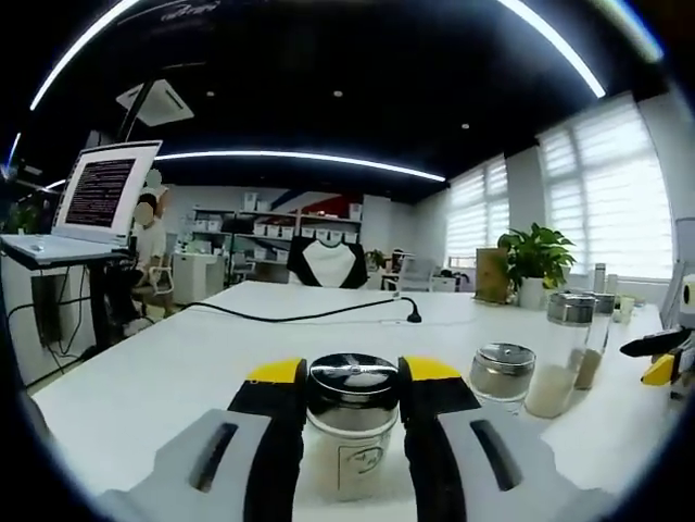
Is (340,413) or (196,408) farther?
(196,408)

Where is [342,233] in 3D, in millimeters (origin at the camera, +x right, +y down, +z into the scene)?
(-281, -558, 4997)

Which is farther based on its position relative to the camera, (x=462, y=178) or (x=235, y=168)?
(x=235, y=168)

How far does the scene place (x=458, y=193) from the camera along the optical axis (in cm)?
378.0

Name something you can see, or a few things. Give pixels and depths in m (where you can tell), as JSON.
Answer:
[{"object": "laptop", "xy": [99, 201]}, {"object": "black cable", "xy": [315, 318]}, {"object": "short seasoning bottle", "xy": [351, 435], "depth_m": 0.079}, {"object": "potted plant", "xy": [536, 261], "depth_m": 0.708}, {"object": "long white table", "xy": [163, 369]}]

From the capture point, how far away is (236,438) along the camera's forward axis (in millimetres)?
42

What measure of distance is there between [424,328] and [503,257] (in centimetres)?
63.0

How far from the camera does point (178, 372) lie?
0.553 feet

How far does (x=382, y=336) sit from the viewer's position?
16.16 inches

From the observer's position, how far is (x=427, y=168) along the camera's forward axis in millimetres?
3766

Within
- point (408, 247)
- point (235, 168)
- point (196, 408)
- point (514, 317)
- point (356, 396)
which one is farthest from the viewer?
point (408, 247)

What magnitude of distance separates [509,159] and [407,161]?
1772 mm

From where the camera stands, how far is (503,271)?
32.50 inches

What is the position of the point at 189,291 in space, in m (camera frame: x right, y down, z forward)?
(-2.271, 0.455, 2.503)

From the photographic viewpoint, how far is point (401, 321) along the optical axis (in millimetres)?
535

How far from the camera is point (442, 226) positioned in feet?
14.074

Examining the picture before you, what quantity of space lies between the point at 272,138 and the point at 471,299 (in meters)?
3.410

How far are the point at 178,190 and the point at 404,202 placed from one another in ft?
18.614
